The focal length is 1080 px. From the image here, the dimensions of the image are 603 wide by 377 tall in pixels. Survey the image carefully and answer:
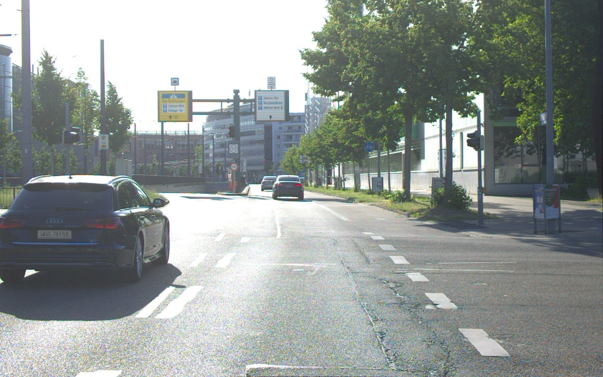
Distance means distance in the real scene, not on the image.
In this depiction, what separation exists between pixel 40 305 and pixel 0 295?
4.38ft

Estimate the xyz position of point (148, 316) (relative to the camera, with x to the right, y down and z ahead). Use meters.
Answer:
(-1.57, 1.36, 11.17)

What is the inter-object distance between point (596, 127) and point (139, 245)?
42.4m

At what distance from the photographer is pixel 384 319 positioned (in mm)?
11232

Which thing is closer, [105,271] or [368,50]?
[105,271]

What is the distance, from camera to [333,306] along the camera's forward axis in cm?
1213

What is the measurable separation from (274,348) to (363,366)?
101 cm

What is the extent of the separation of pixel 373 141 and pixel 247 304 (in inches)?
2017

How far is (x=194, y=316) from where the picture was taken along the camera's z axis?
11289 millimetres

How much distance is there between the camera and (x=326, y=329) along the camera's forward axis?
1047cm

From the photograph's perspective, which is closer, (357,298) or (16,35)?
(357,298)

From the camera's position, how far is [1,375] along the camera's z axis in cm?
798

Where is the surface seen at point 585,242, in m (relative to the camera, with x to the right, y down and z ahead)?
(6.37, 1.27, 23.95)

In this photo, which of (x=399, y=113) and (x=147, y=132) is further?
(x=147, y=132)

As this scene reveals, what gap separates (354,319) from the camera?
1117 centimetres

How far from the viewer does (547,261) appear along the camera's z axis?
18.2 metres

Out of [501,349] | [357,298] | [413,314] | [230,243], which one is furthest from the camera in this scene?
[230,243]

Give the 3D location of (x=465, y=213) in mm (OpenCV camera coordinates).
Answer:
(5658, 961, 36644)

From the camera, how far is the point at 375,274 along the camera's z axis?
16112 mm

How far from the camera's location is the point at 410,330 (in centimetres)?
1034

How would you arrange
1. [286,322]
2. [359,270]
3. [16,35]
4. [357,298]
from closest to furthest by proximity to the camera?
[286,322] < [357,298] < [359,270] < [16,35]

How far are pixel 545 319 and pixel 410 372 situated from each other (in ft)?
11.3

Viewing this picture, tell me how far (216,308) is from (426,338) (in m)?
2.82
